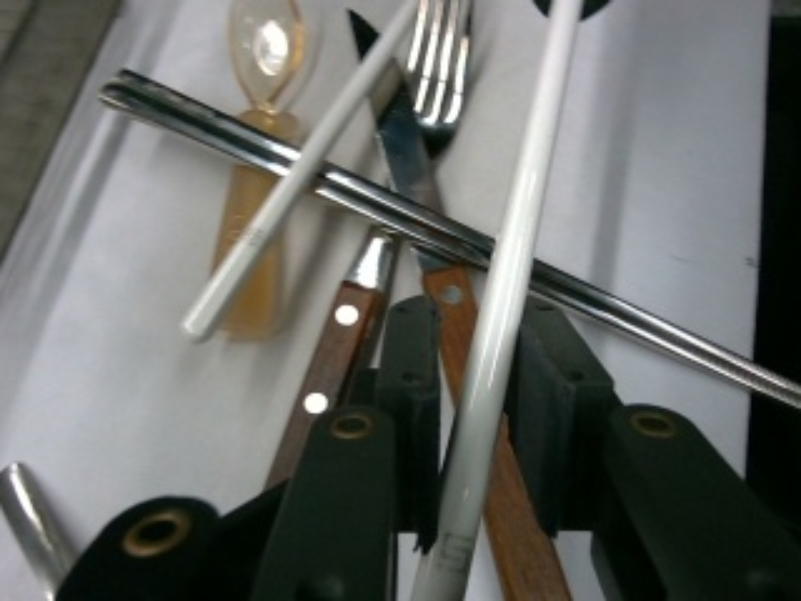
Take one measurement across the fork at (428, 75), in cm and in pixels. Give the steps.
Real size ~ 2.1 cm
Edges: (405, 72), (465, 80)
Size in pixels = sqrt((465 - 405)**2 + (80 - 72)**2) = 61 px
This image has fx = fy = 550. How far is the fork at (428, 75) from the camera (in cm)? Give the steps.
Distance = focal length * real size / size in pixels = 550 * 2.1 / 61 = 18.9 cm
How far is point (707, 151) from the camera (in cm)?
17.1
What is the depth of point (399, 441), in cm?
7.5
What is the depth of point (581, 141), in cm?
17.8
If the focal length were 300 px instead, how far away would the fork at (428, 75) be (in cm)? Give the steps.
Distance = focal length * real size / size in pixels = 300 * 2.1 / 61 = 10.3 cm
